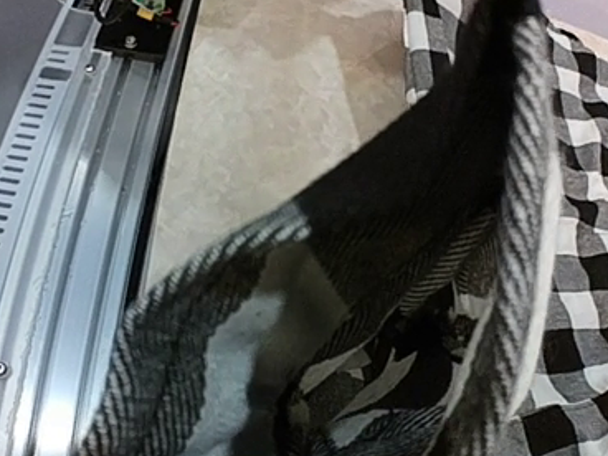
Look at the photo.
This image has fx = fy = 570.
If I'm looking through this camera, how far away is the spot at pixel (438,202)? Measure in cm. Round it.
7 centimetres
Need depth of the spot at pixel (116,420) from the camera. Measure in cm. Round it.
6 centimetres
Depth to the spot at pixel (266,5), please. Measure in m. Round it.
0.57 metres
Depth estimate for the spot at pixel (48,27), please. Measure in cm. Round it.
49 centimetres
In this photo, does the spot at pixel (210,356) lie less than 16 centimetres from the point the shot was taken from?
yes
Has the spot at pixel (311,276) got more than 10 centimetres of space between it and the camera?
no
